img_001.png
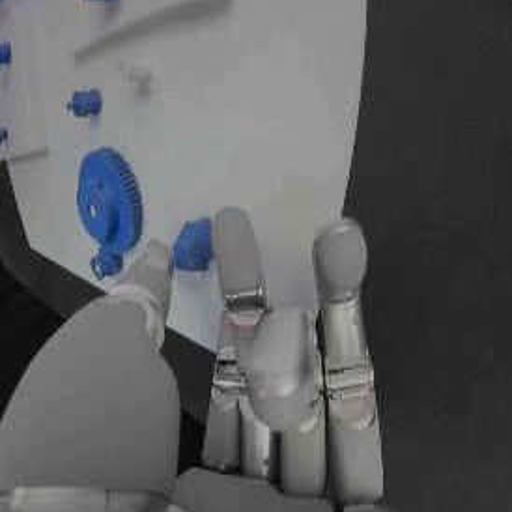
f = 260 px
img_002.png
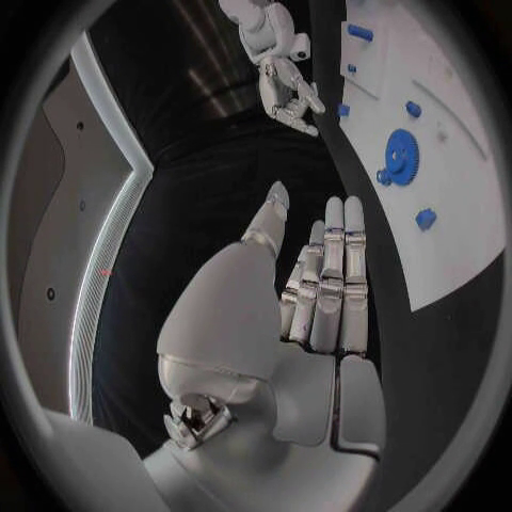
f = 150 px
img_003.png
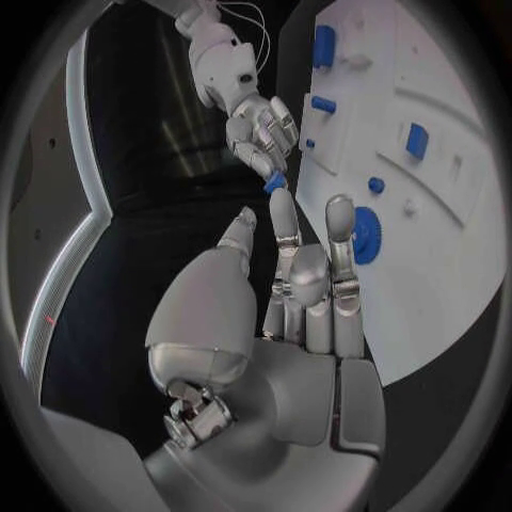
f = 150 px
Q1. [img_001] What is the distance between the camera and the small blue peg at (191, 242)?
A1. 11.8 centimetres

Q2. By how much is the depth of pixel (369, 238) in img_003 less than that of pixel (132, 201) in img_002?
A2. 91.6 centimetres

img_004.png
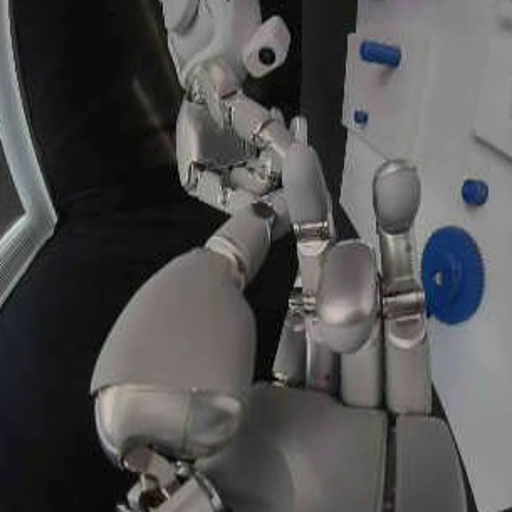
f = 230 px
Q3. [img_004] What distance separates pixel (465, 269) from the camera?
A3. 11.2 centimetres

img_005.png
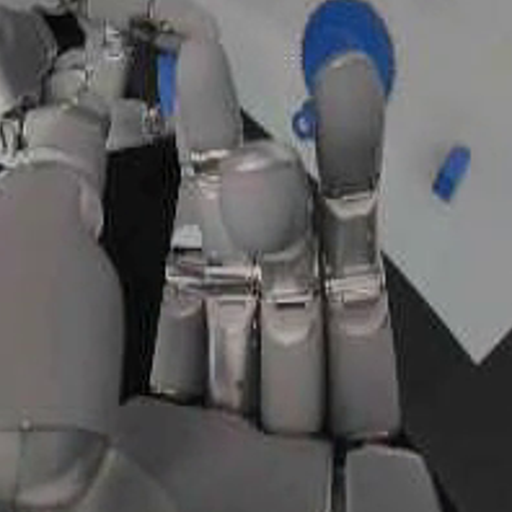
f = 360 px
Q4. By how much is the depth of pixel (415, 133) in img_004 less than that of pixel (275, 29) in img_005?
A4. 6.9 centimetres

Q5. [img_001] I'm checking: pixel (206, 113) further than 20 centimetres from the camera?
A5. No

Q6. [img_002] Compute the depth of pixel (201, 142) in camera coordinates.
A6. 129.4 centimetres

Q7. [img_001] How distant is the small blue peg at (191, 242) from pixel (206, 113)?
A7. 5.0 centimetres

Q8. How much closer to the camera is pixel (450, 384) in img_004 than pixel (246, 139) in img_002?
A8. 107.0 centimetres

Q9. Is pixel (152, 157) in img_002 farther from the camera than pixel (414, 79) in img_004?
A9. Yes

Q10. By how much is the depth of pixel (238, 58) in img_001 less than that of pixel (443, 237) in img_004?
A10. 3.0 centimetres

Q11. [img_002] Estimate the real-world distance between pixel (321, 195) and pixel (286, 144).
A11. 55.6 centimetres

